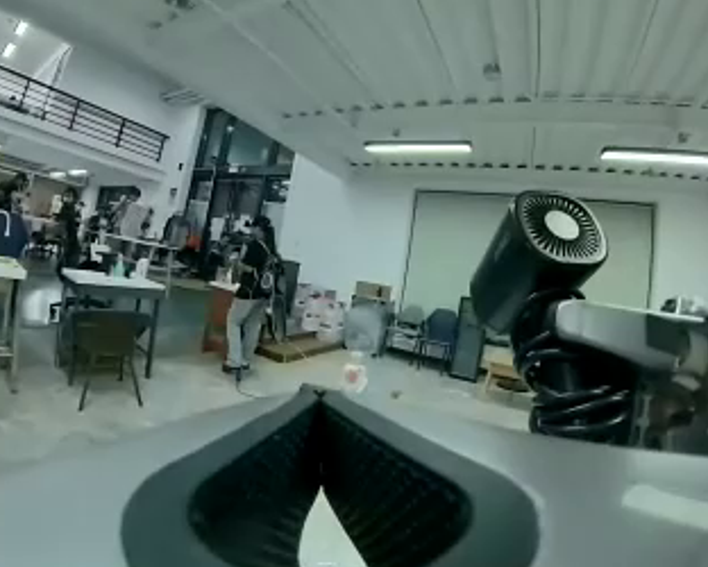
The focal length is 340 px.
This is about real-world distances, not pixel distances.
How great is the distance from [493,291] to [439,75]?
9.847 ft

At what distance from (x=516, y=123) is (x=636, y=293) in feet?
9.696

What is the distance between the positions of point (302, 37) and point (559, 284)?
9.350 feet

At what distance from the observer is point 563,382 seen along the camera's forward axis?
0.186 m

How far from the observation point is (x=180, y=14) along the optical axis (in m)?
1.940

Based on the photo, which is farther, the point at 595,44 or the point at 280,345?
the point at 280,345

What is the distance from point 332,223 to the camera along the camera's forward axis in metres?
5.422

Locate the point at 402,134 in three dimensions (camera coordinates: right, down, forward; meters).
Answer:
(0.631, -1.832, 3.975)

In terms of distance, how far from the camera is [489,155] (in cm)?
416.7

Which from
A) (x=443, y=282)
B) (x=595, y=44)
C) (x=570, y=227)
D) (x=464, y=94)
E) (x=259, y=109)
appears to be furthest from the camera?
(x=443, y=282)

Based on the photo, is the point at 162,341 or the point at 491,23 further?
the point at 162,341

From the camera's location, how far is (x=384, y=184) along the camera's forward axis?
16.612 ft

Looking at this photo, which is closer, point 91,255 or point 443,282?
point 91,255

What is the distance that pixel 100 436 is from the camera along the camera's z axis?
1609 mm

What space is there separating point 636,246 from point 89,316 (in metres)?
5.792

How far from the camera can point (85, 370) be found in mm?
2229

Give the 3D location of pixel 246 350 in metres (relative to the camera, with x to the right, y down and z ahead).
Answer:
(-1.063, 0.688, 3.326)

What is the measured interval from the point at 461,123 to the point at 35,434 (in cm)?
404.8

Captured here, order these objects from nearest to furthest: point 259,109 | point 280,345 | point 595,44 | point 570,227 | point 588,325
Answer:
point 588,325 → point 570,227 → point 595,44 → point 259,109 → point 280,345

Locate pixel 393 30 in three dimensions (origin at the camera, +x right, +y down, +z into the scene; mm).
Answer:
(322, -1811, 2061)

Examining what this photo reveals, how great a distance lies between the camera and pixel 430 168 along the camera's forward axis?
483.8 cm

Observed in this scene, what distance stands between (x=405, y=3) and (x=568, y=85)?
158.4 centimetres

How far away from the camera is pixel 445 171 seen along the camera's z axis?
4.766 m
